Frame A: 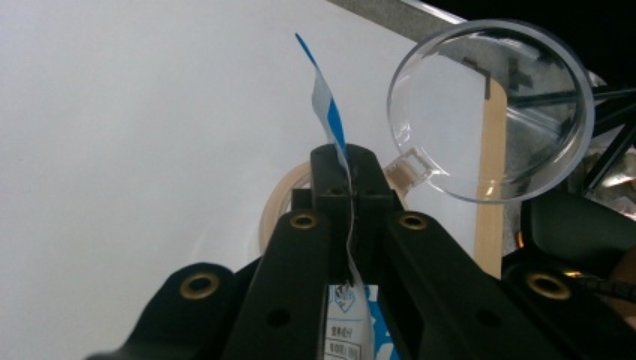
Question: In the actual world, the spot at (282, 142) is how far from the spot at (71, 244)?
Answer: Straight line: 0.162m.

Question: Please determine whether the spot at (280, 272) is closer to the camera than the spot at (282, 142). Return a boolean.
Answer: True

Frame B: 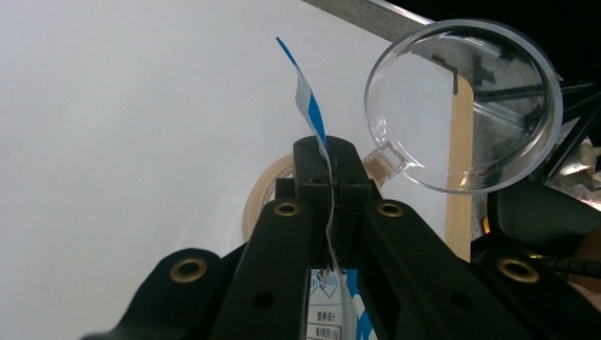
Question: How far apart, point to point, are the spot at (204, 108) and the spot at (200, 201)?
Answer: Somewhere around 0.084m.

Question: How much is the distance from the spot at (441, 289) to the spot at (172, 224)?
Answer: The distance is about 0.209m.

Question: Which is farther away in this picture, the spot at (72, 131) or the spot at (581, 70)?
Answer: The spot at (581, 70) is further away.

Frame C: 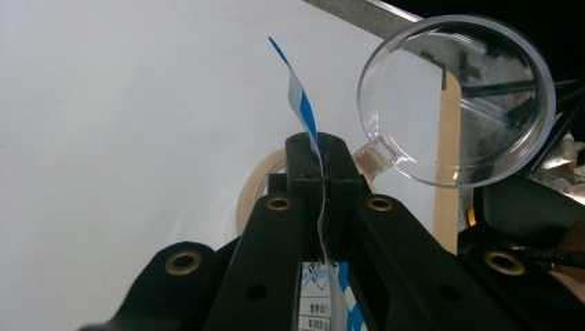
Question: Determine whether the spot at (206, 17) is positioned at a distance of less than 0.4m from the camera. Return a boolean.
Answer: True

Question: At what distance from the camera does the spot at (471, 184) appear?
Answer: The spot at (471, 184) sits about 0.140m away.

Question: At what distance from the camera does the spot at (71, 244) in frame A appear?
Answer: Looks like 0.207m.

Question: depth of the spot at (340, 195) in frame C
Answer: 0.092m or so.

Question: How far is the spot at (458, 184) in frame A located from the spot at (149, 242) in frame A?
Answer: 0.197m or so.

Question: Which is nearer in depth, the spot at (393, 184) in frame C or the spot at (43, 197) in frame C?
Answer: Closer: the spot at (43, 197) in frame C

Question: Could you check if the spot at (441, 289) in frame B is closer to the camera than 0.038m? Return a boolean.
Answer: False

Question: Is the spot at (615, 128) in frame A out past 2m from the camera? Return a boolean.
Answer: False

